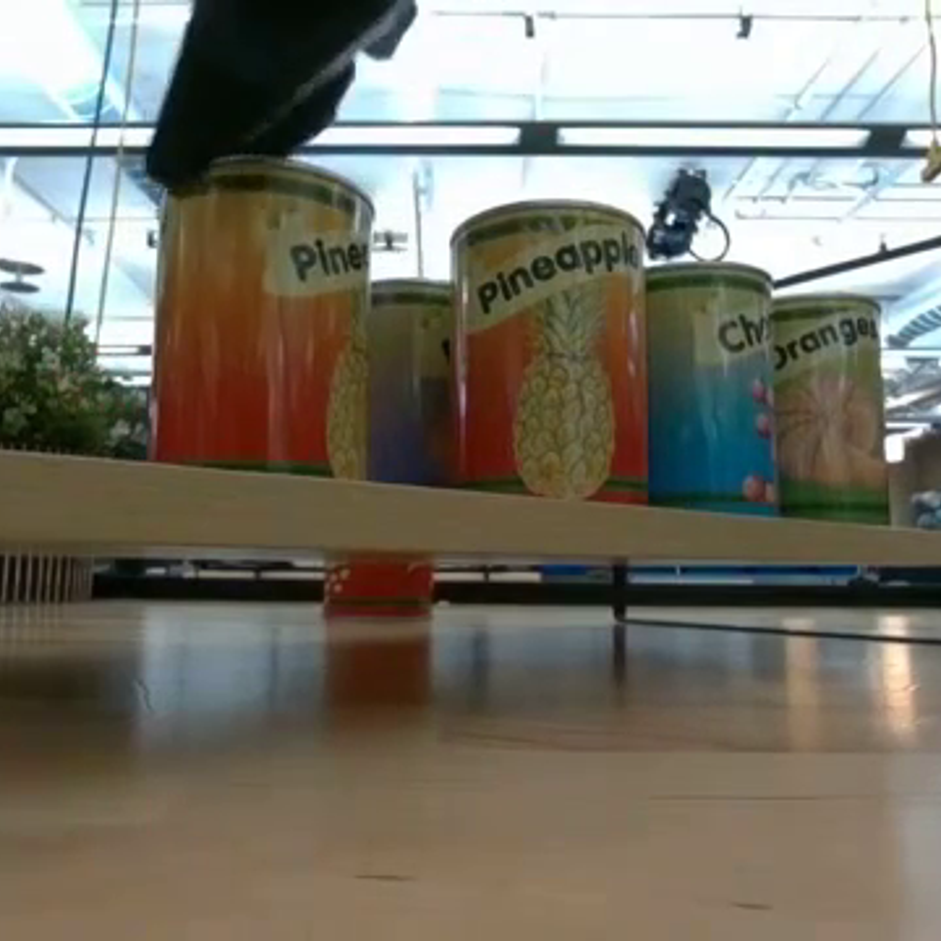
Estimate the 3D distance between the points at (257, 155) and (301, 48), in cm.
9.8
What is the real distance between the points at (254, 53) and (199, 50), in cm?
1.3
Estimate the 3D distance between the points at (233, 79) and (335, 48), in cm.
2.7
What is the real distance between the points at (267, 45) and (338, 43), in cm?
1.8
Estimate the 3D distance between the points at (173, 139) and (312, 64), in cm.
4.0
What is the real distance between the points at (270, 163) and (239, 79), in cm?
9.5
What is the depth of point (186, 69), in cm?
21.3
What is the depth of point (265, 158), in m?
0.308
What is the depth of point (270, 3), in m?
0.214
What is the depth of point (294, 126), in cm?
31.1
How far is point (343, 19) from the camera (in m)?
0.212
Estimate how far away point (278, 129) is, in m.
0.309
